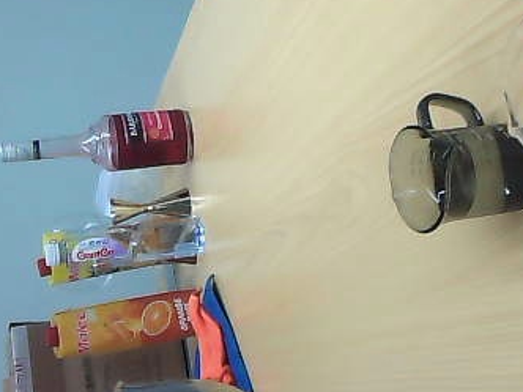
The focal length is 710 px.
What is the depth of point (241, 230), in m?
0.933
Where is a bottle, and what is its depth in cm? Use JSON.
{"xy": [142, 137], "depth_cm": 111.2}
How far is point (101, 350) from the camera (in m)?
1.170
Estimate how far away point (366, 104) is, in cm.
56.9
